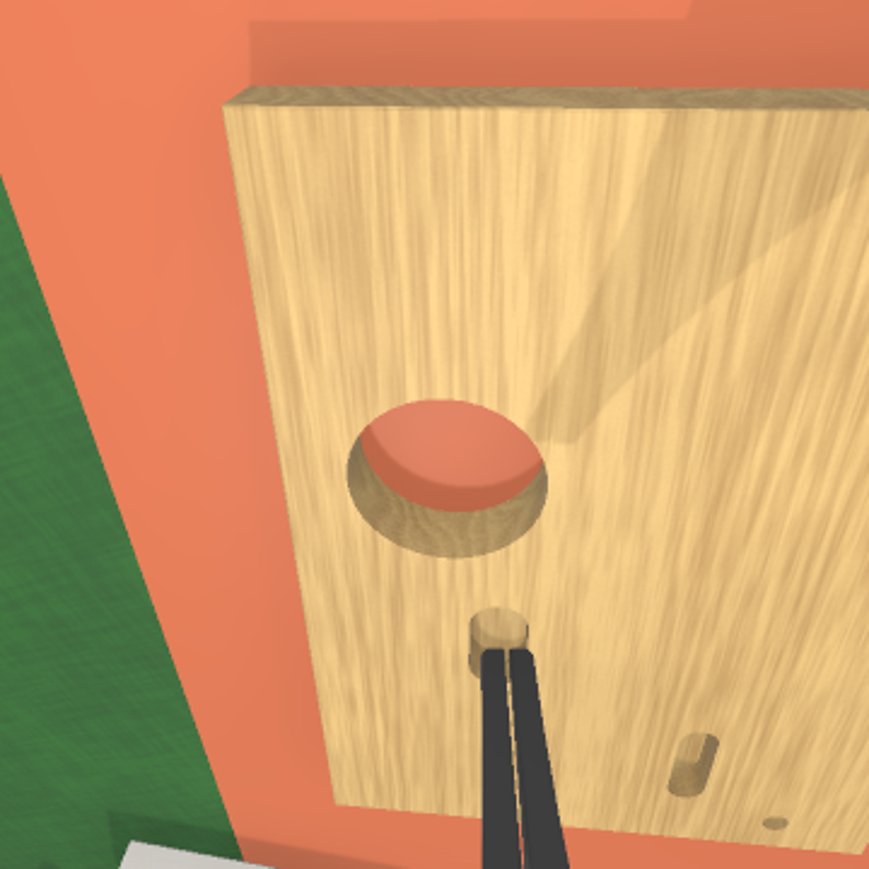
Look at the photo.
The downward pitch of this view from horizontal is 55°.
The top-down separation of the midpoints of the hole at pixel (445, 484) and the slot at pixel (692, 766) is 12.0 cm.
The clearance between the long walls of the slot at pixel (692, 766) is 1.1 cm.
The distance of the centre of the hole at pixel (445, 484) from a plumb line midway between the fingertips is 1.7 cm.
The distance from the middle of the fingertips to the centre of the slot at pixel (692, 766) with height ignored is 10.6 cm.
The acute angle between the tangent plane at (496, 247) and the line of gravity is 90°.
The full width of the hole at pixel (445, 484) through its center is 4.5 cm.
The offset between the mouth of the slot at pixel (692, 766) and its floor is 1.0 cm.
